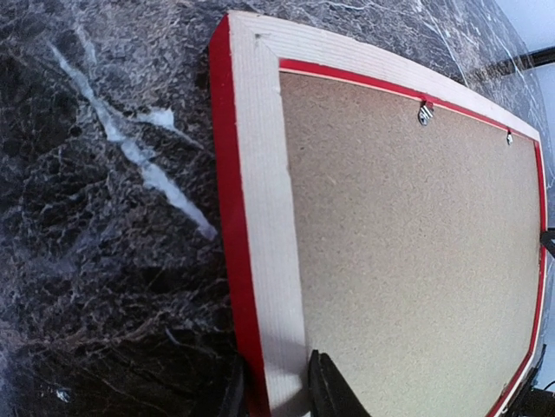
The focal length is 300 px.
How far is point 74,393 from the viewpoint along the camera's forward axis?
6.8cm

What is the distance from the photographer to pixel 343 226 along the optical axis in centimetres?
11.6

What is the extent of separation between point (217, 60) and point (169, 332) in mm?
89

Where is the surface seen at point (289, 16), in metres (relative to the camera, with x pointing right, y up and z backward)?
(0.008, 0.084, -0.111)

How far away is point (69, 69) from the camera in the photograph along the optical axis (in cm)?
7.2

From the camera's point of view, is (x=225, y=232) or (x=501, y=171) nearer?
(x=225, y=232)

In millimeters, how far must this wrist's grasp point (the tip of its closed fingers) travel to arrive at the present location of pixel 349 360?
42

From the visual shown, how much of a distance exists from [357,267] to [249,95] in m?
0.080

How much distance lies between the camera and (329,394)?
0.066 meters

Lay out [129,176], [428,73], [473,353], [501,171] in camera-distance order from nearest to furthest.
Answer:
[129,176]
[428,73]
[473,353]
[501,171]

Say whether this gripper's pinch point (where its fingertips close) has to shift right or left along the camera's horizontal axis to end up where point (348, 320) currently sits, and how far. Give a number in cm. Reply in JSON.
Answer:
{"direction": "right", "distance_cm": 3.0}

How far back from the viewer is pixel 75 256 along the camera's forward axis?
0.073m

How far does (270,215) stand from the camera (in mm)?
87

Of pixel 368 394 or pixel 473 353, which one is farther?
pixel 473 353

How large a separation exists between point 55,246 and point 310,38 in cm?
11.2

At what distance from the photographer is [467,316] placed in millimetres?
171

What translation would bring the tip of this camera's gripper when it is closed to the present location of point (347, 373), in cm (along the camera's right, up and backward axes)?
(3.2, -1.9, -2.4)

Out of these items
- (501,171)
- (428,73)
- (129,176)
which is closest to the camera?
(129,176)

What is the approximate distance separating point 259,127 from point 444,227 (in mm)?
129

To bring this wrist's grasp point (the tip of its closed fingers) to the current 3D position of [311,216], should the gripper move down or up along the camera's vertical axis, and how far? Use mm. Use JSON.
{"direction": "up", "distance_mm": 51}

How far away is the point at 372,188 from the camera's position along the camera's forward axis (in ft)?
0.407

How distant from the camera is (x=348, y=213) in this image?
11.7 cm

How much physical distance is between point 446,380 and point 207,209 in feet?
0.662

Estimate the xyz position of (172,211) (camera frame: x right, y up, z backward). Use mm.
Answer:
(-30, -1, -88)

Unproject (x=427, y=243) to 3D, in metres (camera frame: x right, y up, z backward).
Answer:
(0.085, -0.018, -0.144)

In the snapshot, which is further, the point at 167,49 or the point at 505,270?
the point at 505,270

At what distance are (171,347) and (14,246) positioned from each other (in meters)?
0.058
